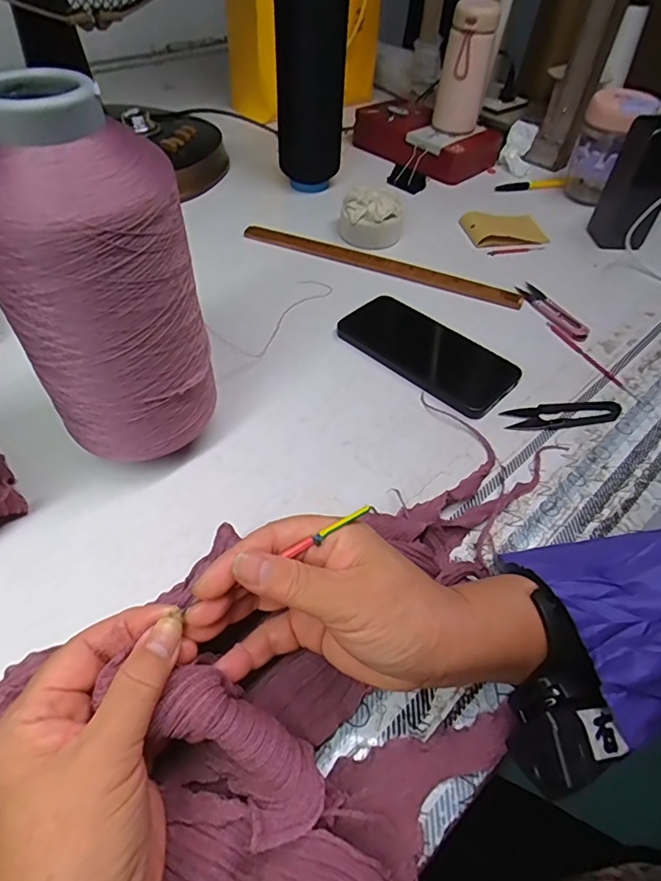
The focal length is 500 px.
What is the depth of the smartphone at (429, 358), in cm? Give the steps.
Edges: (354, 311), (502, 399)
Real size across the line of sight ≈ 15.8 cm
Apparent size = √((502 - 354)² + (399 - 311)²) = 172 px
Depth = focal length × real size / apparent size = 500 × 15.8 / 172 = 45.9 cm
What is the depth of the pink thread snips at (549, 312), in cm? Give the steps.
Edges: (517, 287), (585, 340)
Real size across the line of sight ≈ 8.8 cm
Apparent size = √((585 - 517)² + (340 - 287)²) = 86 px
Depth = focal length × real size / apparent size = 500 × 8.8 / 86 = 51.2 cm
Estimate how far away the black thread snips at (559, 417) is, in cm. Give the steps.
Edges: (499, 415), (621, 406)
Real size across the line of sight ≈ 10.2 cm
Apparent size = √((621 - 499)² + (415 - 406)²) = 122 px
Depth = focal length × real size / apparent size = 500 × 10.2 / 122 = 41.8 cm
